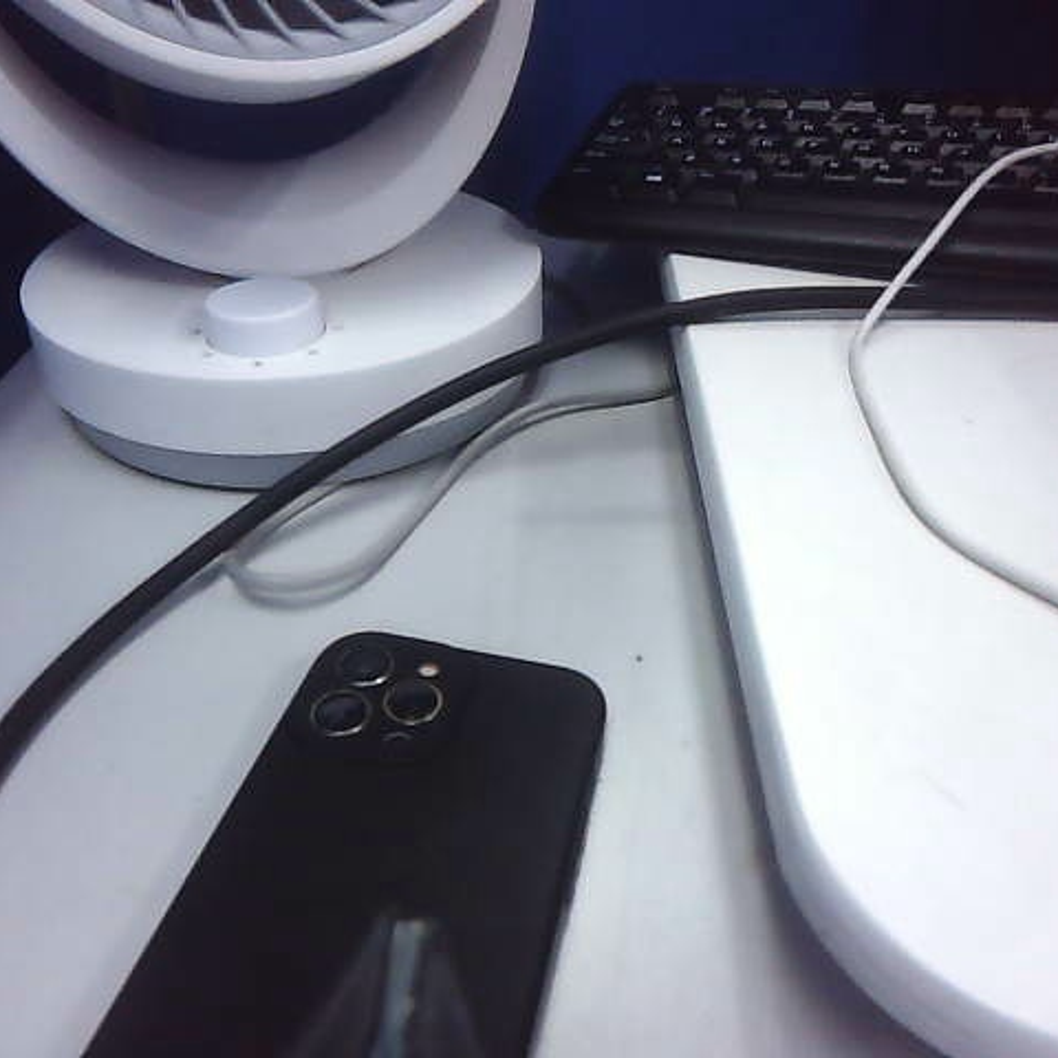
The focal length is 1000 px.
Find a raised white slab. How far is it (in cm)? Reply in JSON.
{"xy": [926, 730], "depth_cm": 20.0}
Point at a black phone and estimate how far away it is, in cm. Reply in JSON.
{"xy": [422, 818], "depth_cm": 22.7}
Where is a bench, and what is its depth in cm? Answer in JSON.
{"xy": [47, 640], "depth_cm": 29.5}
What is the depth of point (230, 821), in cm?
22.7
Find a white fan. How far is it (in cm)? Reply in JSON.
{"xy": [276, 309], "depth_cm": 33.9}
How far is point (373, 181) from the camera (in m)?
0.378
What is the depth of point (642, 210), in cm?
39.3
